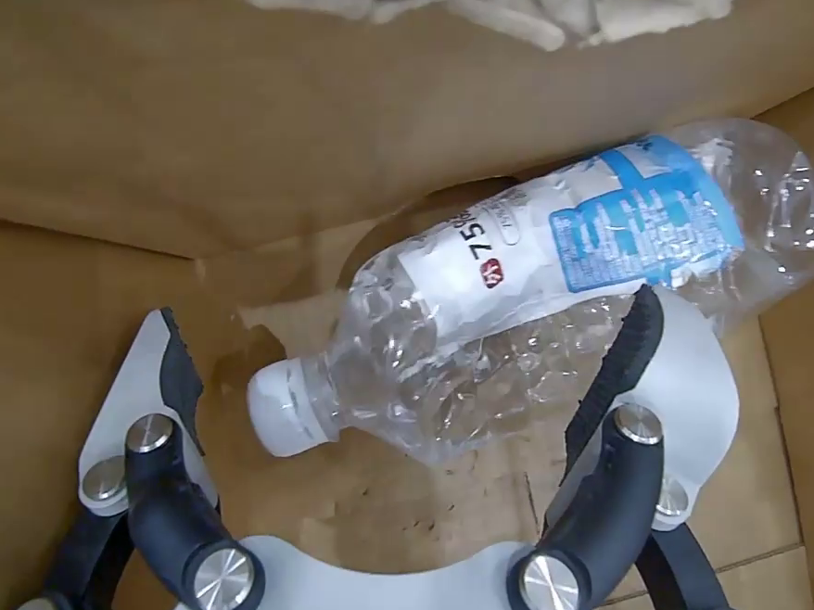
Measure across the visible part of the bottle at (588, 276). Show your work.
Real span ≈ 19.4 cm
Endpoints: (261, 440), (810, 166)
Apparent span = √((810 − 261)² + (440 − 166)²) = 614 px
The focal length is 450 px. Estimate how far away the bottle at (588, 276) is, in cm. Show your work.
Depth = focal length × real span ÷ apparent span = 450 × 19.4 ÷ 614 = 14.2 cm
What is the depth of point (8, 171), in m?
0.080
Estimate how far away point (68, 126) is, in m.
0.072
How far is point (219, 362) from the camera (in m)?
0.172
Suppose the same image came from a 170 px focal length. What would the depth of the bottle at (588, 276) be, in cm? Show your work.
Depth = focal length × real span ÷ apparent span = 170 × 19.4 ÷ 614 = 5.4 cm
